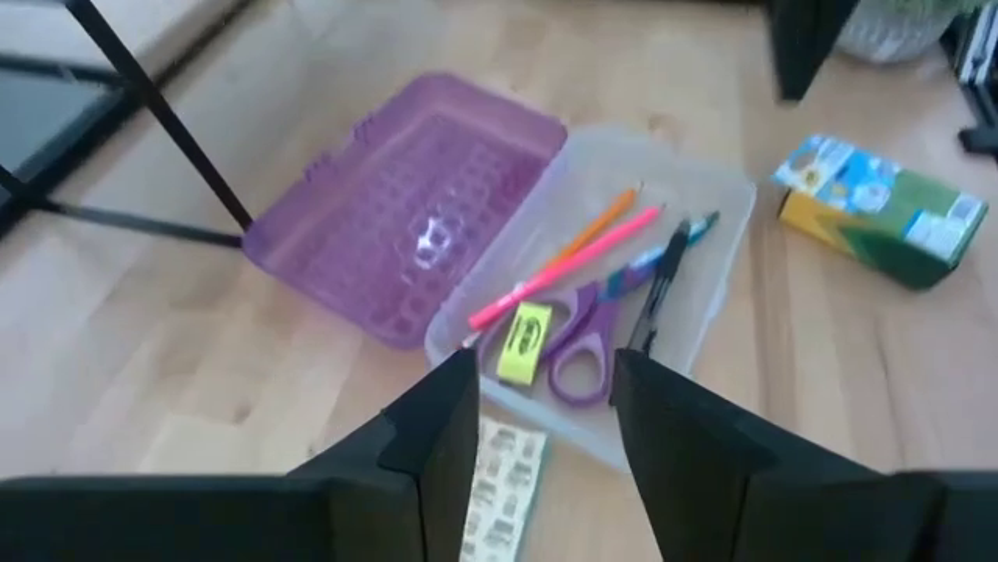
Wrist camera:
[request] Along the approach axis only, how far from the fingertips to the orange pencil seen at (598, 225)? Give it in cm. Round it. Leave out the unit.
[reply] 24
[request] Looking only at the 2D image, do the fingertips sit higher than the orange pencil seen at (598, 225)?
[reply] no
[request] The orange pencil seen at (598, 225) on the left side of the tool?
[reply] no
